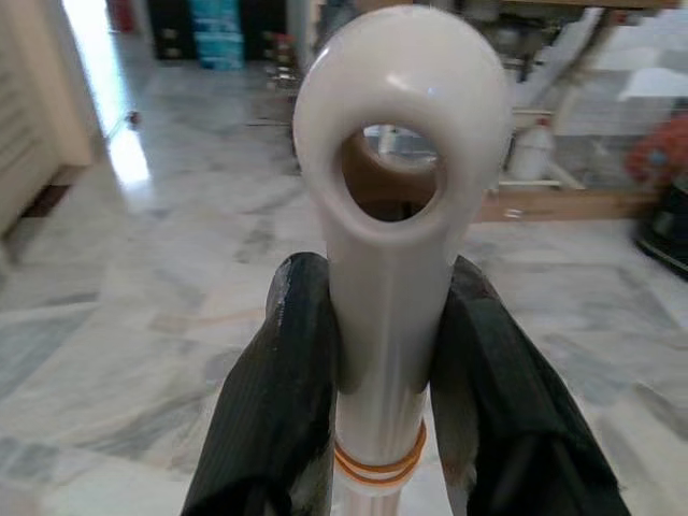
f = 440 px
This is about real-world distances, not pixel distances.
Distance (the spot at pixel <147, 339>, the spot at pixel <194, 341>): 102 millimeters
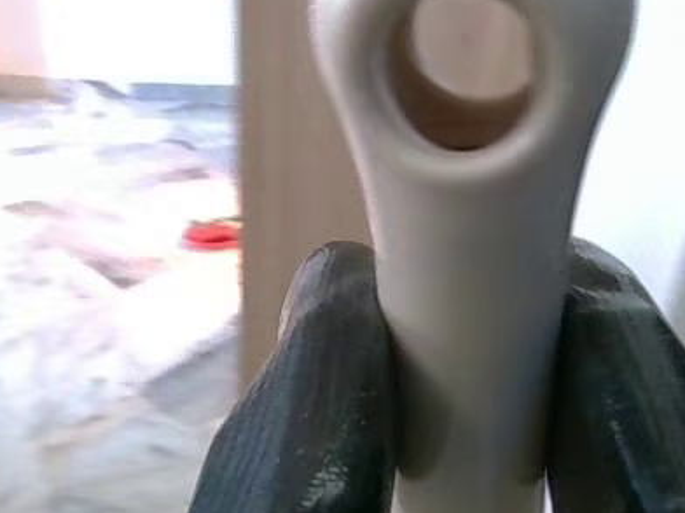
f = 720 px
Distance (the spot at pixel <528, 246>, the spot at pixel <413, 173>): 13 millimeters
